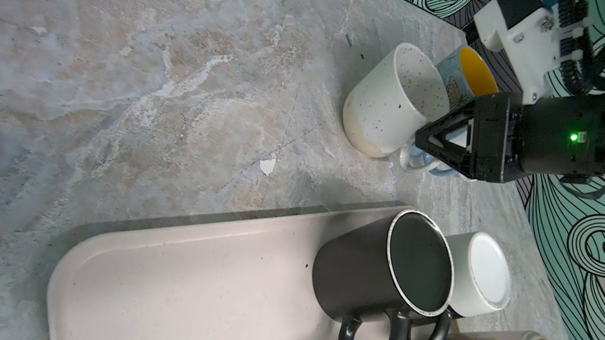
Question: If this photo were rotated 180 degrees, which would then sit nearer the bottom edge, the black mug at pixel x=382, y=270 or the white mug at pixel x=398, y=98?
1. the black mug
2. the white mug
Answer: 2.

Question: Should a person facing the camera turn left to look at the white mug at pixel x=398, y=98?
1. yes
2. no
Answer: 1.

